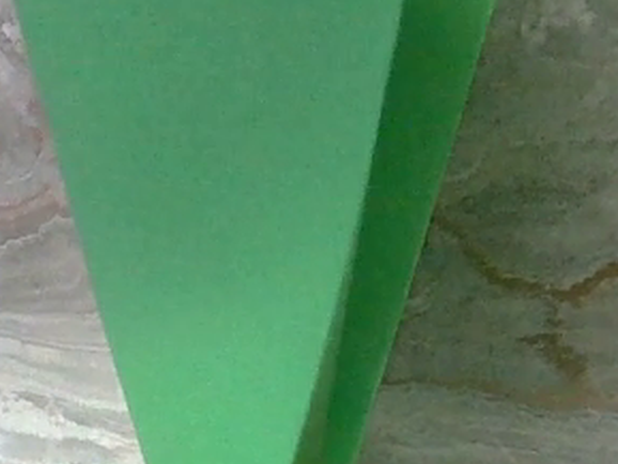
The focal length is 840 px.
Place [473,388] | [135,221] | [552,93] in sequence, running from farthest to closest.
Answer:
[135,221], [473,388], [552,93]

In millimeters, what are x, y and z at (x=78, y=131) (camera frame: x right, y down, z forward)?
(-38, -17, 136)

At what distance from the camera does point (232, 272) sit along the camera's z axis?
12.6 cm

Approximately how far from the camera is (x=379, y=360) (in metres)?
0.117

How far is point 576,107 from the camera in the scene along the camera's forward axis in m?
0.089

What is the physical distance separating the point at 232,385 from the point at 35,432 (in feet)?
0.258

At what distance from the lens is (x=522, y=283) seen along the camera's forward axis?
0.101 meters

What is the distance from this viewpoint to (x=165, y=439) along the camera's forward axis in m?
0.154

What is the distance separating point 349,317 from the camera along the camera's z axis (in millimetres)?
114

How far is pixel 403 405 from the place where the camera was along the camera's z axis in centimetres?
12.0

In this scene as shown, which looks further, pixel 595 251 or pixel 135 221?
pixel 135 221

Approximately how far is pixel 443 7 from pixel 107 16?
54mm

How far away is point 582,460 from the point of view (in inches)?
4.19

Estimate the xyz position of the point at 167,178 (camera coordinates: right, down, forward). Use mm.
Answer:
(-22, -8, 126)

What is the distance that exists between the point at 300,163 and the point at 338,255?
0.51 inches

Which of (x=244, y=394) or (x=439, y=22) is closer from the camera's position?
(x=439, y=22)

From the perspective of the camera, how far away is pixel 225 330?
0.434 feet

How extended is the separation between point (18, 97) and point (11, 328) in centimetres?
5.9

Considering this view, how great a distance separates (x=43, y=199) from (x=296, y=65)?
7.0 cm

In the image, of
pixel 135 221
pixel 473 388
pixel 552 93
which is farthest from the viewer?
pixel 135 221

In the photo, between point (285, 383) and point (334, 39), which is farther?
point (285, 383)

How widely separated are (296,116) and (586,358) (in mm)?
45

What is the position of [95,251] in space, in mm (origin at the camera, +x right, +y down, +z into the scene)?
(-38, 3, 146)
